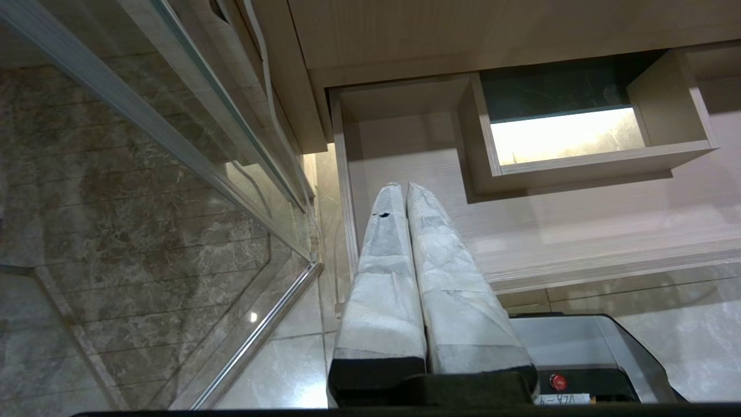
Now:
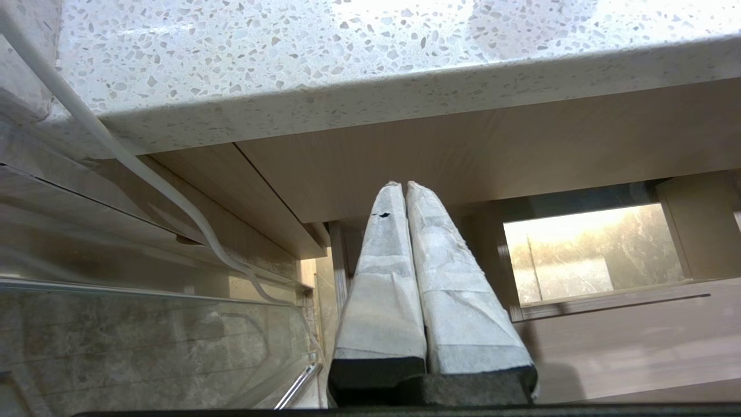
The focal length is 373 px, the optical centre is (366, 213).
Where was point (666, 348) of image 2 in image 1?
[633, 215]
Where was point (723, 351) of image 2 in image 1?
[684, 218]
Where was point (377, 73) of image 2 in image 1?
out of view
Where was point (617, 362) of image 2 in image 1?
[589, 226]
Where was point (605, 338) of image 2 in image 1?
[579, 205]
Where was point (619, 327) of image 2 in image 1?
[591, 196]
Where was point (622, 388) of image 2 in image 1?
[593, 247]
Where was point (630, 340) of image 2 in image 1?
[601, 207]
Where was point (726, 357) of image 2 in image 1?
[686, 223]
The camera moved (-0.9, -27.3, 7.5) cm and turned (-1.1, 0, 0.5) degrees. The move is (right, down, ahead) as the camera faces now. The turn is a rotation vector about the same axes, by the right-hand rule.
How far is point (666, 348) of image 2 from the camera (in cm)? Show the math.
Same point in image 1: (633, 215)
Lens distortion: small
Without the rotation = (633, 215) rotated by (1.1, 0, -0.5) degrees = (633, 206)
Disparity in y = 206 − 348 = -142 px
Pixels from centre = 206 − 213 = -7 px
Depth = (focal length × move down − pixels from centre × move ahead) / disparity = (373 × (-27.3) − (-7) × 7.5) / (-142) = (-10182.9 − (-52.5)) / (-142) = -10130.4 / (-142) = 71.3 cm
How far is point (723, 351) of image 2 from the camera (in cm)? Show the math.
Same point in image 1: (684, 218)
Lens distortion: small
Without the rotation = (684, 218) rotated by (1.1, 0, -0.5) degrees = (684, 208)
Disparity in y = 208 − 351 = -143 px
Pixels from centre = 208 − 213 = -5 px
Depth = (focal length × move down − pixels from centre × move ahead) / disparity = (373 × (-27.3) − (-5) × 7.5) / (-143) = (-10182.9 − (-37.5)) / (-143) = -10145.4 / (-143) = 70.9 cm
